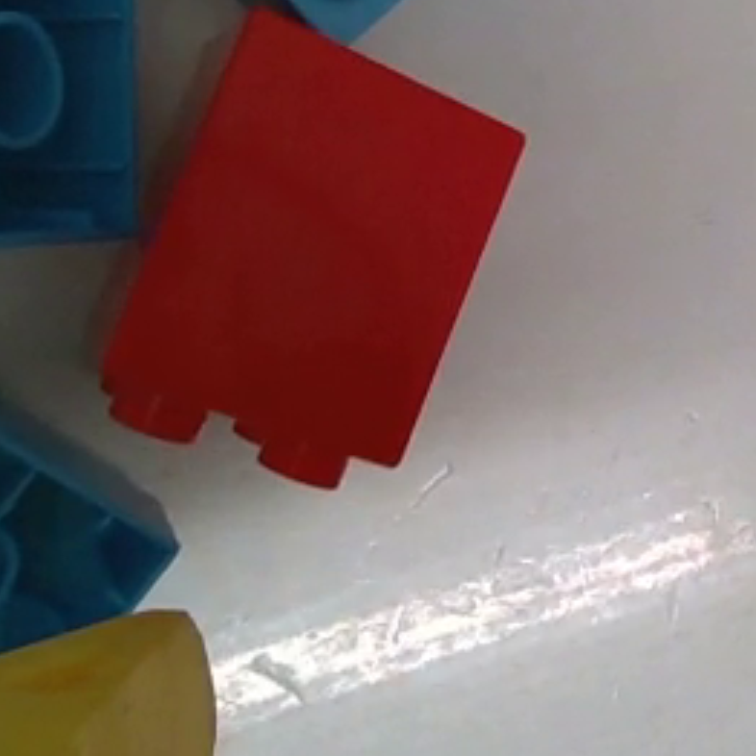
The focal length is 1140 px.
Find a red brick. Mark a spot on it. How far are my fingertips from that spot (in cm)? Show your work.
Where the fingertips would meet: pixel (568, 668), depth ≈ 9.4 cm
Red brick: pixel (310, 284), depth ≈ 11.3 cm
Forward = object depth - fingertip depth = 11.3 - 9.4 = 1.9 cm
Right of the fingertips ≈ -2.5 cm
Down from the fingertips ≈ -3.1 cm
Straight-line distance = sqrt(forward^2 + right^2 + down^2) = sqrt(1.9^2 + (-2.5)^2 + (-3.1)^2) = 4.4 cm
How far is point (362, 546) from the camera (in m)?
0.149
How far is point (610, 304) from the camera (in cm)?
16.3
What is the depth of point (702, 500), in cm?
17.2
